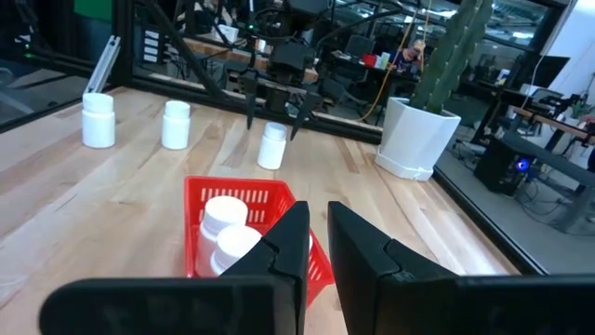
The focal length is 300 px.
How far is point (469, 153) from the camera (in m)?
3.585
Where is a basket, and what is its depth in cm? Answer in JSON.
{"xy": [267, 196], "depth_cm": 35.9}
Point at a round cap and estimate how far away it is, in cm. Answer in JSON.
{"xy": [275, 130], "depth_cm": 49.6}
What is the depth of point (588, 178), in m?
2.347
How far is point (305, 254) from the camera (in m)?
0.069
